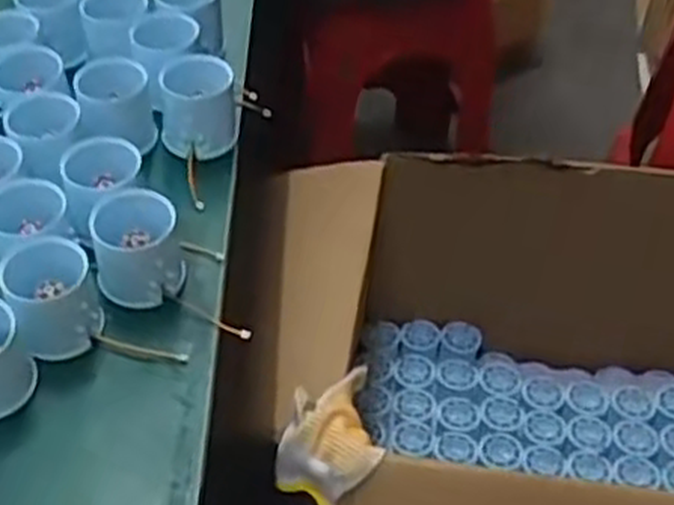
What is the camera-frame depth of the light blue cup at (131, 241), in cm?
55.9
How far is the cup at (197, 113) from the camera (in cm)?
64.3
